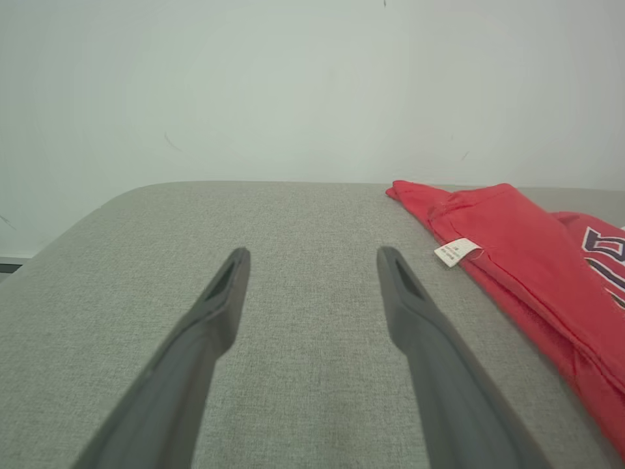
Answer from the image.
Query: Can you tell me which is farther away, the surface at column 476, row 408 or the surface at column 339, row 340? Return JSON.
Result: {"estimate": "surface at column 339, row 340"}
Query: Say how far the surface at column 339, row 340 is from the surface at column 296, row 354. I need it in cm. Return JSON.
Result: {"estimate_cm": 3}
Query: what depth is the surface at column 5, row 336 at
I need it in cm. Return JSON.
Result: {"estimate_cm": 23}
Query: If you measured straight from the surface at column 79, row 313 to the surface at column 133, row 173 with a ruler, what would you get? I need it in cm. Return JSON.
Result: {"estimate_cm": 49}
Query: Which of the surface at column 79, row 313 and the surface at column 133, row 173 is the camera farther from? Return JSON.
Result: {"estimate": "surface at column 133, row 173"}
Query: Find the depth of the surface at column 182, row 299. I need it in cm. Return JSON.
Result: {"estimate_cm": 26}
